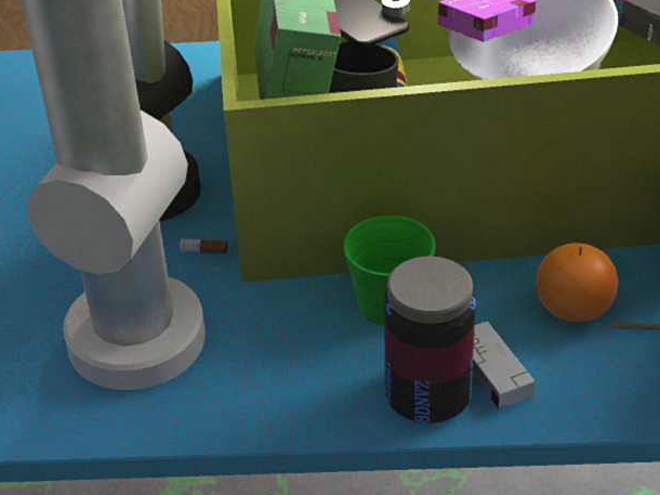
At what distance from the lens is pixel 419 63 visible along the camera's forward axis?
1673 millimetres

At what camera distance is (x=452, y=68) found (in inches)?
65.39

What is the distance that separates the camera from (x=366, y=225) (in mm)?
1321

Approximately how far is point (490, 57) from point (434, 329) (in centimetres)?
45.7

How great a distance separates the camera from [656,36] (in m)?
1.45

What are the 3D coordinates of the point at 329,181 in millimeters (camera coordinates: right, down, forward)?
(-1, -65, 1302)

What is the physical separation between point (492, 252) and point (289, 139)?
0.27 meters

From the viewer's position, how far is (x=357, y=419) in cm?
123.1

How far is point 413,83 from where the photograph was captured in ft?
5.38

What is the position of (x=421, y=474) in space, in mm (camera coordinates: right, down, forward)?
(148, 368, 2137)

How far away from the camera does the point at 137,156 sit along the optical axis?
114.1 cm

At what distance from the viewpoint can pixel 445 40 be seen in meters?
1.67

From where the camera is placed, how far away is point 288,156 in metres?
1.28

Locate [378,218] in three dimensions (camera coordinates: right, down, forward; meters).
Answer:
(0.048, -0.029, 1.323)
